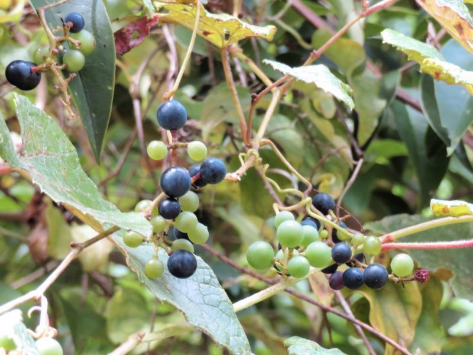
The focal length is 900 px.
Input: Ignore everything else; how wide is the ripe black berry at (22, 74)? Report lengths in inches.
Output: Around 0.4 inches.
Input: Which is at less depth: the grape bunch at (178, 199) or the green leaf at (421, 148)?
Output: The grape bunch.
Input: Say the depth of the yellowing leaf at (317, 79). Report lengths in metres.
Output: Around 0.310 metres.
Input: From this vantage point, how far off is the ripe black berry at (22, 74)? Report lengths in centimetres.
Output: Around 31.3 centimetres.
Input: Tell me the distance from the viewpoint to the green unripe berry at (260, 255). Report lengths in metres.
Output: Around 0.288 metres.
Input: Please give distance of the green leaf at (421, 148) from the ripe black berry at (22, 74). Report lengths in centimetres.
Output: Around 20.4 centimetres.
